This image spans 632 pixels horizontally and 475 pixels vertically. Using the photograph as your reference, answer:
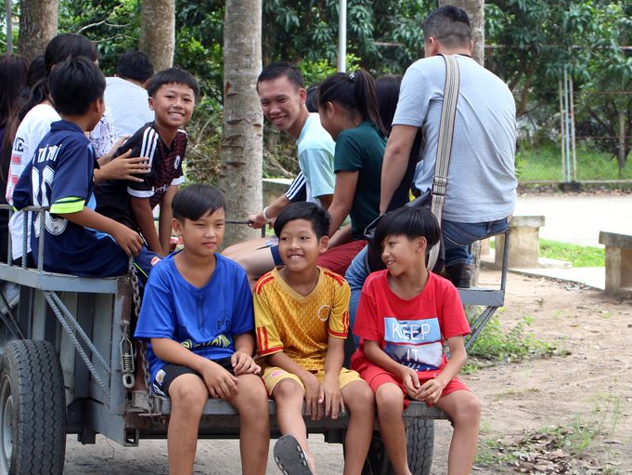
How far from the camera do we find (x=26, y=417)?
14.8 feet

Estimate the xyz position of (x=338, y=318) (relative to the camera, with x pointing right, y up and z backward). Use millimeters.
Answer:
(86, -310, -4435)

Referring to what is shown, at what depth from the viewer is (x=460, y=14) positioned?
4981 millimetres

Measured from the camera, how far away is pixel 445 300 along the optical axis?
4394mm

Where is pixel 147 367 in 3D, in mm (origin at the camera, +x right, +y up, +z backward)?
(-625, -481, -4282)

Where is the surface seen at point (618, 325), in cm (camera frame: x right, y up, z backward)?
(255, -74, -971)

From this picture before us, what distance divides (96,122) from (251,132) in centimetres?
431

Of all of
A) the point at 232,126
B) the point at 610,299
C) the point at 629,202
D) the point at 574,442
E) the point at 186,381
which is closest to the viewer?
the point at 186,381

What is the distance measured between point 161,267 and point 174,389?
48 centimetres

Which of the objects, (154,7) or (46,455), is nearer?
(46,455)

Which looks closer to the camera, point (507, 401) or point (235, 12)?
point (507, 401)

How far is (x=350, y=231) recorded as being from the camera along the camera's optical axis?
16.7 feet

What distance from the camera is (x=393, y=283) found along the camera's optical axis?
441 cm

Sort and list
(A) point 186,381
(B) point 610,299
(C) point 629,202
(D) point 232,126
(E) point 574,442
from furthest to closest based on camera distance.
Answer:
(C) point 629,202, (B) point 610,299, (D) point 232,126, (E) point 574,442, (A) point 186,381

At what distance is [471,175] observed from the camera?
4.72m

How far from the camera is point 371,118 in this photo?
506 cm

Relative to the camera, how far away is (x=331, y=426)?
4407 millimetres

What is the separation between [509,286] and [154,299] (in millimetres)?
8202

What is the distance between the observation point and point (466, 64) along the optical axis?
15.7ft

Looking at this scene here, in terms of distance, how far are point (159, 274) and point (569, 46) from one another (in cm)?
2067

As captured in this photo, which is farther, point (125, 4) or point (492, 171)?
point (125, 4)

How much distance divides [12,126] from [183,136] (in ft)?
3.72

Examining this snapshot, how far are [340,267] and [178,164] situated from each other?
0.88m
